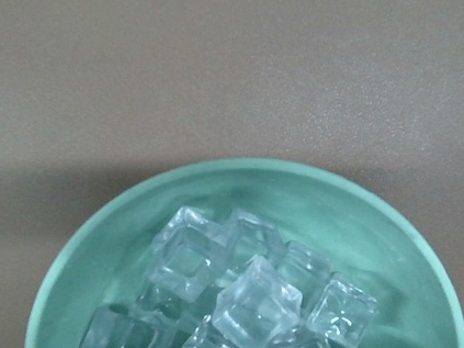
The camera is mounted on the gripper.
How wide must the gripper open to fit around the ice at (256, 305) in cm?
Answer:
Somewhere near 2.9 cm.
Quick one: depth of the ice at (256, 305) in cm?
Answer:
Estimated at 15.4 cm.
